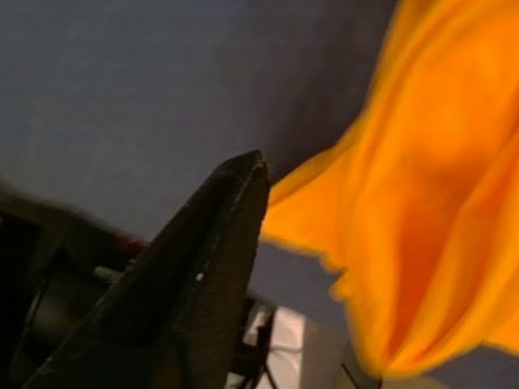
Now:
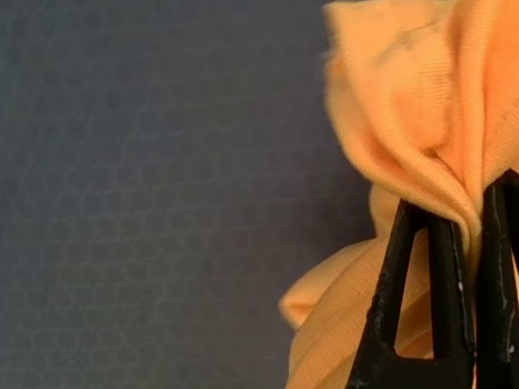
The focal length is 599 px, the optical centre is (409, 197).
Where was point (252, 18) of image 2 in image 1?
out of view
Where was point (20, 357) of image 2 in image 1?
out of view
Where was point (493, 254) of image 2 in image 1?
on the gripper
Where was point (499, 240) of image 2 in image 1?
on the gripper
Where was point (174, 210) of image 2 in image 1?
out of view
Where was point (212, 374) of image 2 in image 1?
out of view
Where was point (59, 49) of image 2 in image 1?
out of view
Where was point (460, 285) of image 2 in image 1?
on the gripper
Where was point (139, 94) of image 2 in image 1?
out of view
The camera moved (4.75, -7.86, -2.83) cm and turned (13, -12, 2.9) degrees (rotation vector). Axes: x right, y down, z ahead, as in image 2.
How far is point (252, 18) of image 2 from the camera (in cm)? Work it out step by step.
Same point in image 1: out of view, so can't triangulate
Estimated depth ≈ 18.3 cm
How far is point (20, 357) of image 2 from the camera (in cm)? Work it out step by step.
Same point in image 1: out of view, so can't triangulate
Estimated depth ≈ 19.5 cm
